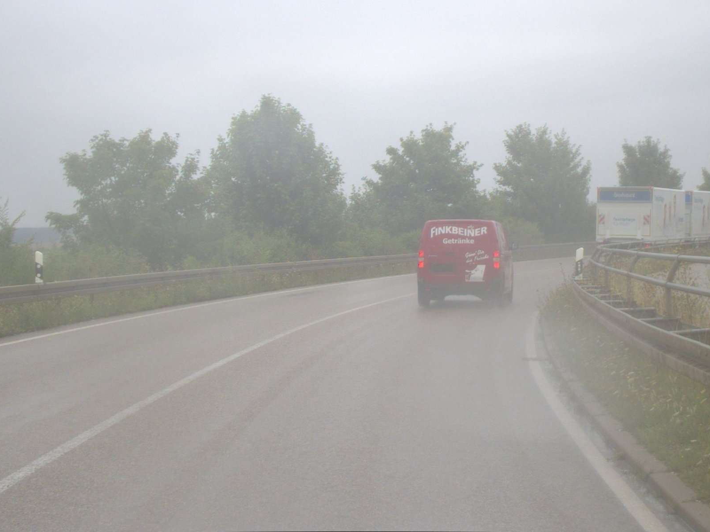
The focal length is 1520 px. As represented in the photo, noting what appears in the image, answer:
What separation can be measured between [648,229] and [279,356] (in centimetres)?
5013

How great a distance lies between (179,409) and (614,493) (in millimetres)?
5456

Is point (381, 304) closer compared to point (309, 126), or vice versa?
point (381, 304)

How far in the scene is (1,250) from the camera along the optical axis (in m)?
36.5

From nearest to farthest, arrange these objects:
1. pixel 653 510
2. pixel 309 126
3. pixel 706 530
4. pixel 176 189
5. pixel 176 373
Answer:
pixel 706 530 → pixel 653 510 → pixel 176 373 → pixel 176 189 → pixel 309 126

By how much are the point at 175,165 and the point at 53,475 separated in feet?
114

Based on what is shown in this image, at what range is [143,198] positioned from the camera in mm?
42900

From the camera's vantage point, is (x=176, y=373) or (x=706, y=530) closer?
(x=706, y=530)

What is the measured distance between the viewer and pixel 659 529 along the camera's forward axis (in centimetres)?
793

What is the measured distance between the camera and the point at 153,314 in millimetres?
28887

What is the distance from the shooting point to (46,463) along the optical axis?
33.2 feet

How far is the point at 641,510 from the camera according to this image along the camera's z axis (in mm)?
8561

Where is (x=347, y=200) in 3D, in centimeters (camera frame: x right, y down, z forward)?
(-29, -245, 5702)

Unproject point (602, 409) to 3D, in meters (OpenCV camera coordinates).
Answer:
(2.12, 1.22, 13.01)

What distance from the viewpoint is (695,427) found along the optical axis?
33.3 ft

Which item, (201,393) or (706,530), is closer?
(706,530)

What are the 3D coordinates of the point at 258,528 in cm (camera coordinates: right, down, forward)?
(-51, 138, 804)

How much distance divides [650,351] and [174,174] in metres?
30.6

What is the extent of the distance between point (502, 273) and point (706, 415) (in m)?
21.8

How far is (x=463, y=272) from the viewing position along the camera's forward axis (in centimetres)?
3194

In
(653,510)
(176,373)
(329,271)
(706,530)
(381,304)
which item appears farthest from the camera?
(329,271)

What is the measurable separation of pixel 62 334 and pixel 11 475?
13.8m

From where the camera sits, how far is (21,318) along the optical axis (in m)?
23.6
